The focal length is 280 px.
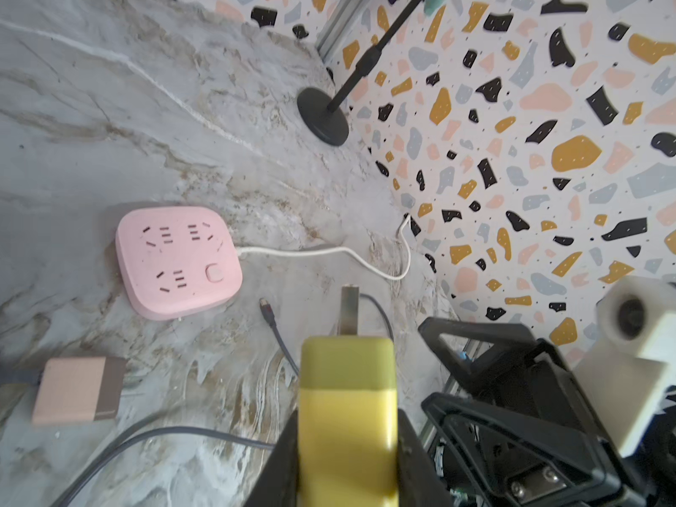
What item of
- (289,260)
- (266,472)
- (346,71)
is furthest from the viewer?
(346,71)

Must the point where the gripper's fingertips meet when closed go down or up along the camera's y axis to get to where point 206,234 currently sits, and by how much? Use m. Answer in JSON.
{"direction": "up", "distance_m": 0.071}

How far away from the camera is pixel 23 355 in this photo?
0.206m

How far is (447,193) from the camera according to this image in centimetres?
61.6

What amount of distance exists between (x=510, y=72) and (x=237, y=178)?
0.491 m

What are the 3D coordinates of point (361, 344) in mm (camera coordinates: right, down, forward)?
(6, 23, 76)

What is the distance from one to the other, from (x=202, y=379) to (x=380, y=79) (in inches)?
25.00

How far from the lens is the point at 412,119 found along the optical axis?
0.619 metres

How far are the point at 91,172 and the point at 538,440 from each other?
0.396m

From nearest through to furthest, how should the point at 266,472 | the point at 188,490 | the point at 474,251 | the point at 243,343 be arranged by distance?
1. the point at 266,472
2. the point at 188,490
3. the point at 243,343
4. the point at 474,251

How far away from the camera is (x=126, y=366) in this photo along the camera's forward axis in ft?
0.784

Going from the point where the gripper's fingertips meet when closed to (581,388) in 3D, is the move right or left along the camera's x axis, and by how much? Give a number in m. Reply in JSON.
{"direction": "right", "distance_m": 0.154}

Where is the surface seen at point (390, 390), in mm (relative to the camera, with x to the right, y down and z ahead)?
(14, 34, 73)

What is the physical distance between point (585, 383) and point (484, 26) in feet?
1.848

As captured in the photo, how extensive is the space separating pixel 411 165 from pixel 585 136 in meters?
0.301

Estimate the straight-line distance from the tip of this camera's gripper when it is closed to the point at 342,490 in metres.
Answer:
0.025

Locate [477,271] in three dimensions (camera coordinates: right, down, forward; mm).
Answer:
(309, 38, 620)

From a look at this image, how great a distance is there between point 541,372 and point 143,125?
0.435 metres

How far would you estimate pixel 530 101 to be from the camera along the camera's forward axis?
0.493m

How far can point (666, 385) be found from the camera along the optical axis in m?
0.130

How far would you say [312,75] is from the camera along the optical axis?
0.601m

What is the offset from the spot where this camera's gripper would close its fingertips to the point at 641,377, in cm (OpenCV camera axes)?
(15.3, 0.5, 4.6)

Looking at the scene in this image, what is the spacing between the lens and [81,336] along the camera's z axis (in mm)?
229

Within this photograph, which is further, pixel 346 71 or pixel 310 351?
pixel 346 71

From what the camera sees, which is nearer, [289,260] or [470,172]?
[289,260]

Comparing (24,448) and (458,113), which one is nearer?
(24,448)

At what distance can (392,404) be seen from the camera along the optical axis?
7.3 cm
